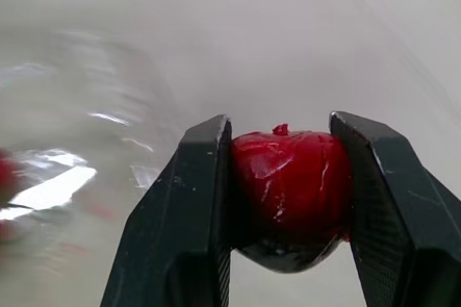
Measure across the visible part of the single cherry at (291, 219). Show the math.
True size ≈ 2.8 cm
Edge pixels: (291, 132), (291, 272)
Size in pixels = 272 − 132 = 140 px
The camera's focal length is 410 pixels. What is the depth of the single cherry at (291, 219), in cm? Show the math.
Depth = focal length × true size ÷ size in pixels = 410 × 2.8 ÷ 140 = 8.2 cm
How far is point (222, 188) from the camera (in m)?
0.069
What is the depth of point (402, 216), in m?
0.060
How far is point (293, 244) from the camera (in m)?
0.076
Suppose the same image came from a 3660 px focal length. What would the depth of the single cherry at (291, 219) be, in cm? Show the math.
Depth = focal length × true size ÷ size in pixels = 3660 × 2.8 ÷ 140 = 73.2 cm
